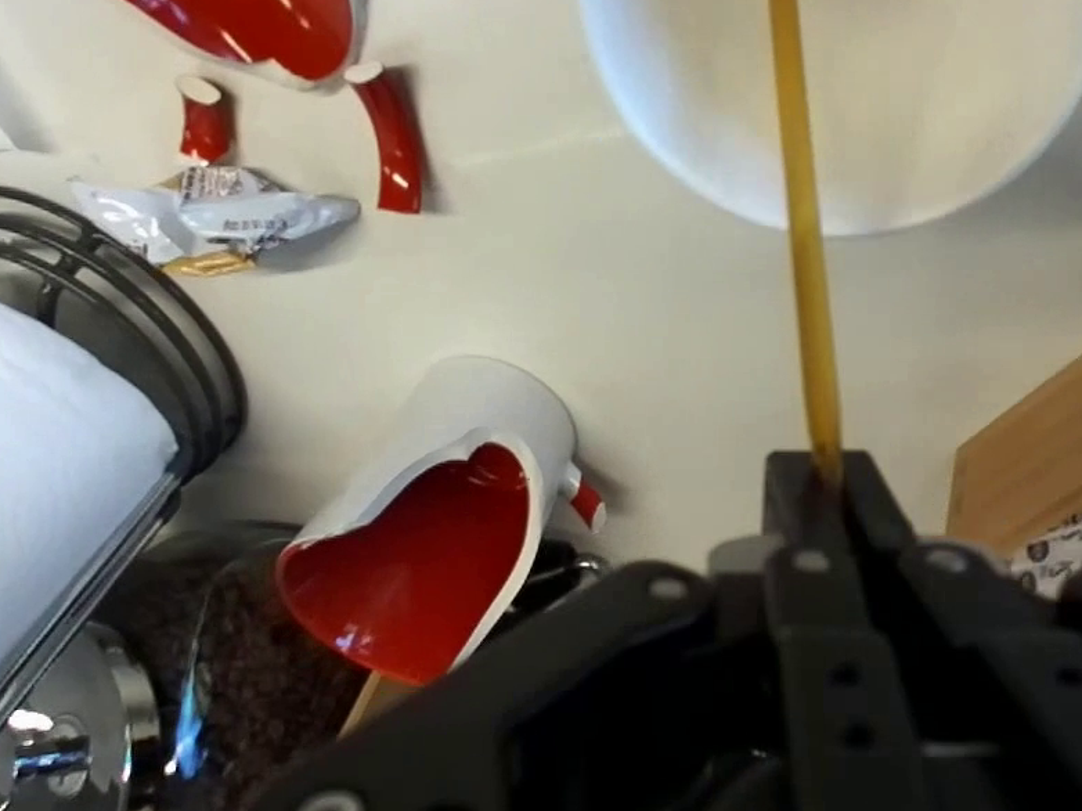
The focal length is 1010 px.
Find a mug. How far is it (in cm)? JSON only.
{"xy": [406, 563], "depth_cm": 41.7}
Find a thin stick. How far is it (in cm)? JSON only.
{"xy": [823, 436], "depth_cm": 16.4}
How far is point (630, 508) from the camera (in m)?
0.464
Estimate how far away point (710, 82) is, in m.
0.204
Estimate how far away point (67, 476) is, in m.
0.410
